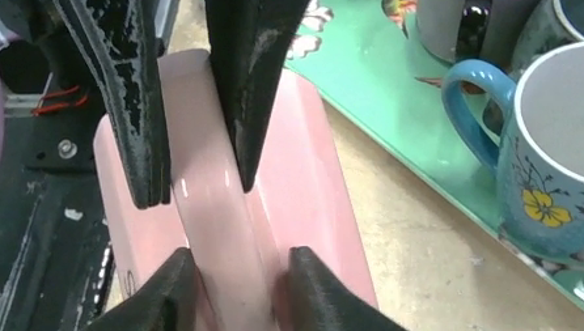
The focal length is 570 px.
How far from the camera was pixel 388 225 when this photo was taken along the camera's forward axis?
36.0 centimetres

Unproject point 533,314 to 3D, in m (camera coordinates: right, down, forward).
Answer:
(0.135, 0.084, 0.324)

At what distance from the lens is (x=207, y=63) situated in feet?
0.406

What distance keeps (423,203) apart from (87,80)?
0.857 ft

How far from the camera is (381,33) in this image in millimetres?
441

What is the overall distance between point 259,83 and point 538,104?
0.220 meters

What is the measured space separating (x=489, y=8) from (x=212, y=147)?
10.39 inches

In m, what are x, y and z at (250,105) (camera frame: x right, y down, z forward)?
(-0.009, -0.012, 0.116)

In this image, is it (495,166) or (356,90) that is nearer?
(495,166)

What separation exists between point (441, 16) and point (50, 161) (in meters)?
0.286

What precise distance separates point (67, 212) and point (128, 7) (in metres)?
0.325

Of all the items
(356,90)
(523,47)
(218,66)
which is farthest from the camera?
(356,90)

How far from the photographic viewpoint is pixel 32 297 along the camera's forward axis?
35.0 cm

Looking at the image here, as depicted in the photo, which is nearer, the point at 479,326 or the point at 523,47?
the point at 479,326

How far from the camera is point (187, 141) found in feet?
0.405

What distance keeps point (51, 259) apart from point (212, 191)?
285 millimetres

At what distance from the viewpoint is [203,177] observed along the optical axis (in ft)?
0.406

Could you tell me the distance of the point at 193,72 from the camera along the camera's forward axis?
0.124m

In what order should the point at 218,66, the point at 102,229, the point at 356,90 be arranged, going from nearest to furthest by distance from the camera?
the point at 218,66 → the point at 102,229 → the point at 356,90

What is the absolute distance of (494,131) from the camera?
13.11 inches

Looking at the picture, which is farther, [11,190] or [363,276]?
[11,190]

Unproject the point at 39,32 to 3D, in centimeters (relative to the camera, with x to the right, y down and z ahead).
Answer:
(-16.3, -8.6, 36.0)

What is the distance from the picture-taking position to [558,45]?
316 mm
